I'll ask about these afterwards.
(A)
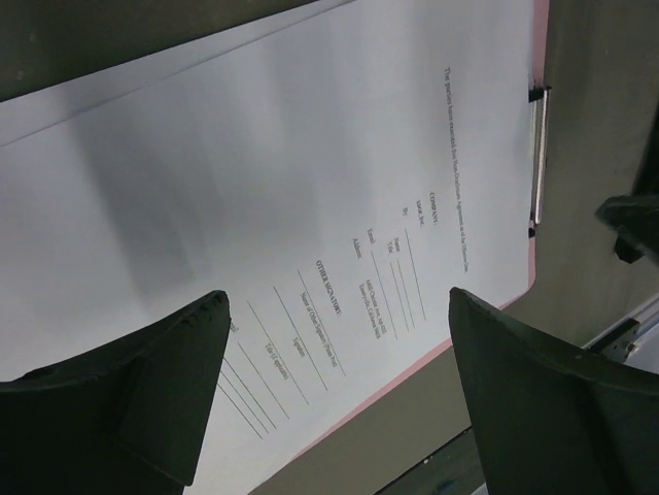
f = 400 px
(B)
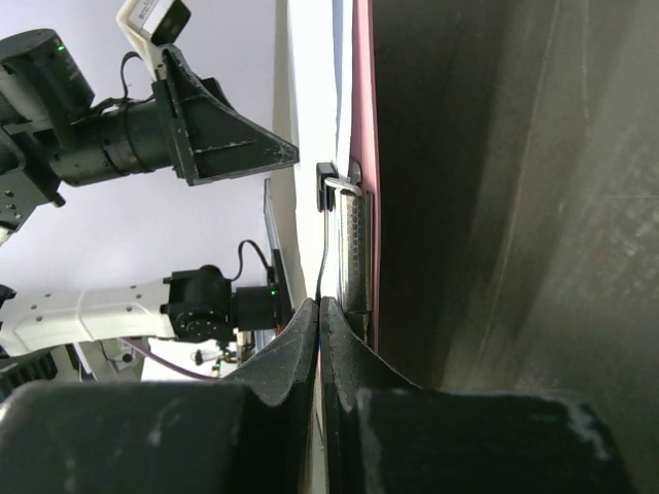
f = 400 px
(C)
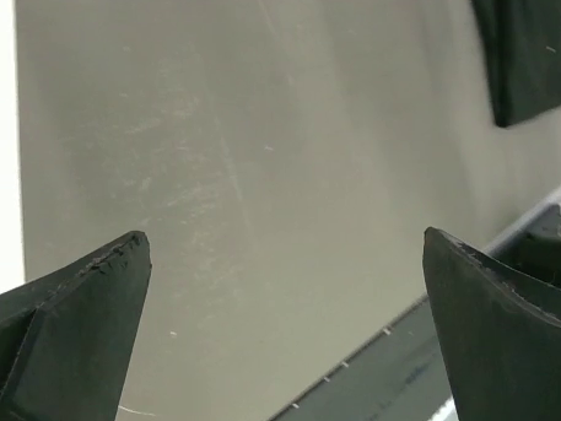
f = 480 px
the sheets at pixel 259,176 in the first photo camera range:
15.9cm.
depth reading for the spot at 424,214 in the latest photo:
45.7cm.
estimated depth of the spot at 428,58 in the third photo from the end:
17.8cm.
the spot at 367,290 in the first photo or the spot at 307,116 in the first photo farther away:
The spot at 367,290 in the first photo.
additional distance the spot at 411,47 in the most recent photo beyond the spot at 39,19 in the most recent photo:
17.7cm.
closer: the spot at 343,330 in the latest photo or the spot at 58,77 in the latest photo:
The spot at 58,77 in the latest photo.
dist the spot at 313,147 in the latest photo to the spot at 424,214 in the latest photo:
15.0cm.
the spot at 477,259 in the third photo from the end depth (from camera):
26.2cm.
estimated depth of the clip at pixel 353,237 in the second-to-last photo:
11.9cm.
